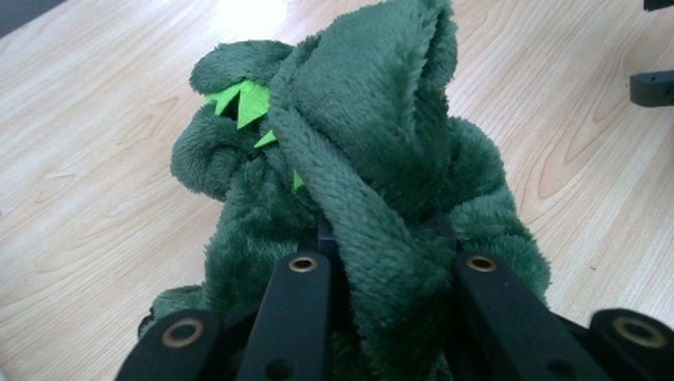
What's nearer the camera in this picture, the spot at pixel x=88, y=205 or the spot at pixel x=302, y=253? Reply in plain English. The spot at pixel x=302, y=253 is the nearer one.
How far is the spot at pixel x=274, y=111 from me, looking through this camera? Reply in plain English. I'd say 0.090 meters.
Quick one: depth of the spot at pixel x=449, y=46? Reply in plain English. The camera is 0.093 meters from the spot at pixel x=449, y=46.
How far from the camera would you say the spot at pixel x=593, y=281 is? Reply in plain English. The spot at pixel x=593, y=281 sits about 0.221 meters away.
Pick the nearer of the spot at pixel x=158, y=16 and the spot at pixel x=320, y=286. Reply in plain English. I'd say the spot at pixel x=320, y=286.
